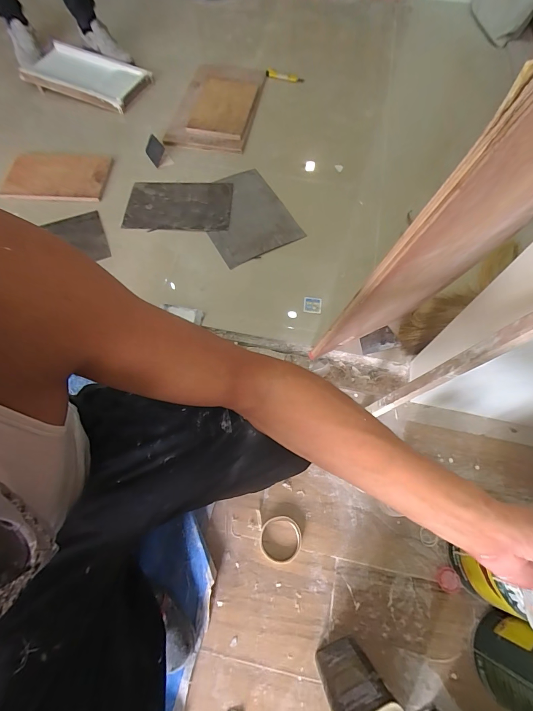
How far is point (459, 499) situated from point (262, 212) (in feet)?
3.157

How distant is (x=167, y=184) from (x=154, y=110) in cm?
28.3

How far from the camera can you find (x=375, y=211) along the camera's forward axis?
3.724 ft

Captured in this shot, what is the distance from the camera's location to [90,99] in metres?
1.225

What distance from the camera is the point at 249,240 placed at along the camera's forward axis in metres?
1.023

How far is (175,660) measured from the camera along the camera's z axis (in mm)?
578

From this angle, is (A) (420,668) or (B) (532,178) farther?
(A) (420,668)

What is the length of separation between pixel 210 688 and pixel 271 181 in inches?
51.53

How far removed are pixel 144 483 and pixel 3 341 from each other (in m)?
0.268

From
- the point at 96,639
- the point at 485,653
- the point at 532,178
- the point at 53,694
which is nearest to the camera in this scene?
the point at 53,694

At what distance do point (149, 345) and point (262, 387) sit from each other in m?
0.126

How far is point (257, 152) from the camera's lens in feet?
3.792

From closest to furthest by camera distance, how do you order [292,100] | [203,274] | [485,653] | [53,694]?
[53,694], [485,653], [203,274], [292,100]

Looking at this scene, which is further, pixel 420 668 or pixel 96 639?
pixel 420 668

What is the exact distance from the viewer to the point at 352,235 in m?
1.168

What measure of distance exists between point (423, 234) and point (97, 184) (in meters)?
1.078

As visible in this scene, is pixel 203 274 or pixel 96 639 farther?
pixel 203 274

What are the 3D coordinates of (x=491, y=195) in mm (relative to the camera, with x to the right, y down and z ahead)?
(235, -167, 348)

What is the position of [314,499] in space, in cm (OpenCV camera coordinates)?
(10.6, 31.9, 73.5)

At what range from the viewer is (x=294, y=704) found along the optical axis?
59.9 centimetres

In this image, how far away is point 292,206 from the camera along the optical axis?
116.0 centimetres

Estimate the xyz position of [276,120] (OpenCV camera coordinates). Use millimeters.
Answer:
(38, -888, 1260)

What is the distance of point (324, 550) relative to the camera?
27.40 inches
